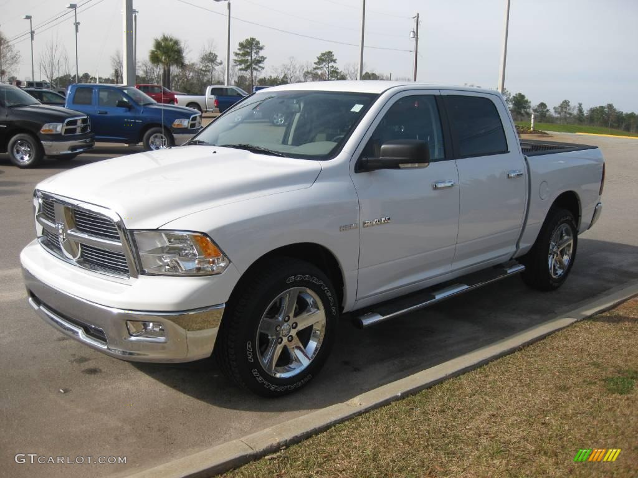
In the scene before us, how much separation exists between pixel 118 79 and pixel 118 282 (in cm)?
5754

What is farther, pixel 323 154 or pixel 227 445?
pixel 323 154

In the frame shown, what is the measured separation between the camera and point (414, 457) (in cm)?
321

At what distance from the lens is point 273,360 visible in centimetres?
388

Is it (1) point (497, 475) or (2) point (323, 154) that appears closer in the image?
(1) point (497, 475)

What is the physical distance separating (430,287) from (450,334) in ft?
1.41

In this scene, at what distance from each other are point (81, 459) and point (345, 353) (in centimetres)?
209

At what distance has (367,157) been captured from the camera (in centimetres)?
429

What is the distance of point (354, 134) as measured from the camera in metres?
4.34

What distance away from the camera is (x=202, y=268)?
11.3 ft

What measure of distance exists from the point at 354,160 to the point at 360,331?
5.45 ft

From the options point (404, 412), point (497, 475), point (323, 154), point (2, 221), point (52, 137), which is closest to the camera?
point (497, 475)

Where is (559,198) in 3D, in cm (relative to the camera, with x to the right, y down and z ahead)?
(242, -40, 637)

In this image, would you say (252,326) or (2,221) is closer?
(252,326)

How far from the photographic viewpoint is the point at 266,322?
386 centimetres

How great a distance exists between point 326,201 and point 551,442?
6.14 ft

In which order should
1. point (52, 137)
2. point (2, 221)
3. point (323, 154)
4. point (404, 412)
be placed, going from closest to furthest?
point (404, 412), point (323, 154), point (2, 221), point (52, 137)

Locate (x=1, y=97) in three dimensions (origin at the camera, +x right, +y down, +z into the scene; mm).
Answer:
(-6670, -2978, 13297)

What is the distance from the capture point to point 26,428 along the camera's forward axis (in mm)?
3533

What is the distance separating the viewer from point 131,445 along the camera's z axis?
11.2 ft

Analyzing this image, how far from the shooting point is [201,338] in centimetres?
349

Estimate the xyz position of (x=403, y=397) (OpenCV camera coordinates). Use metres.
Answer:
(0.51, 0.96, 3.84)

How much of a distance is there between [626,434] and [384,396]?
1325 millimetres
